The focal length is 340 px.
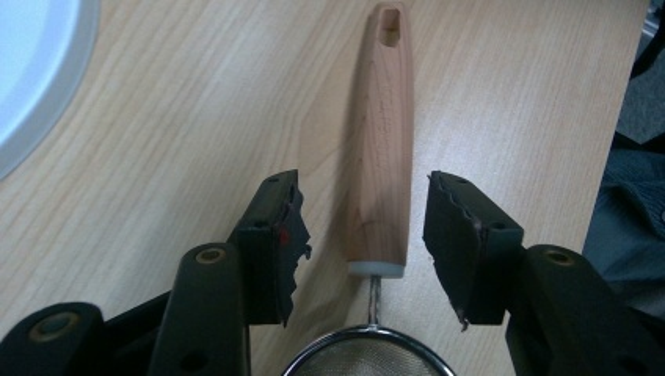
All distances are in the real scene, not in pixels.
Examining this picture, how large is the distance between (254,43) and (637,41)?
19.8cm

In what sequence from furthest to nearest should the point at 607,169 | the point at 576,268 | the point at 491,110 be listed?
the point at 607,169 > the point at 491,110 > the point at 576,268

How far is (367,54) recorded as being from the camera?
14.7 centimetres

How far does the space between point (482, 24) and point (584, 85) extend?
60 mm

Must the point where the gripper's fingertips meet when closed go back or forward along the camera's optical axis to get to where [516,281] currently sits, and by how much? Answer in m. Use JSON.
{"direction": "back", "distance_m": 0.040}

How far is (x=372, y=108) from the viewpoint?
0.133 meters

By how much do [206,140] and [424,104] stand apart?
98mm

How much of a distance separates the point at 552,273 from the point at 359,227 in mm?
64

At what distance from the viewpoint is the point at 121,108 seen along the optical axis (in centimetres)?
14.2

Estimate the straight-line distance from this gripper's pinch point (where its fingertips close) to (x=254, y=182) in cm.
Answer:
5.1

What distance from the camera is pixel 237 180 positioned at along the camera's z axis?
14.0 cm

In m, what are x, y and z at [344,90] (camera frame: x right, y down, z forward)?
(0.005, -0.045, 0.154)

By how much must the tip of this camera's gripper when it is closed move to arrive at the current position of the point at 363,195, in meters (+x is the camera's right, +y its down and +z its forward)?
(0.001, 0.000, 0.011)

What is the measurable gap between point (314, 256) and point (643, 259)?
197mm

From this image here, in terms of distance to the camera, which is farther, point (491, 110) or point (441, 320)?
point (491, 110)

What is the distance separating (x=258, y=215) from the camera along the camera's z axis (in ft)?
0.261

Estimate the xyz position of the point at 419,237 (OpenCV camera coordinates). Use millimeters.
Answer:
(36, 21, 143)

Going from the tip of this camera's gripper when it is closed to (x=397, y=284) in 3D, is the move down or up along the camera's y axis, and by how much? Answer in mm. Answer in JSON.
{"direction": "down", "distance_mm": 37}

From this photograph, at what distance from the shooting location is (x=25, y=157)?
133mm

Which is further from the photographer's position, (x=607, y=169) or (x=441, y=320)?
(x=607, y=169)

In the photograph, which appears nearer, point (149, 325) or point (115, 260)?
point (149, 325)

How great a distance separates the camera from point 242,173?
14.1 cm

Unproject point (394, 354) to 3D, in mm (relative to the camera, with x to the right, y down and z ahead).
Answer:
(24, 65, 131)

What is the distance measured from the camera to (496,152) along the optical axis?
156 mm

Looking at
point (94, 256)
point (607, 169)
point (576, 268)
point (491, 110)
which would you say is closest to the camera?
point (576, 268)

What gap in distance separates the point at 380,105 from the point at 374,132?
12 mm

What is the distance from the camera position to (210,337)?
50 mm
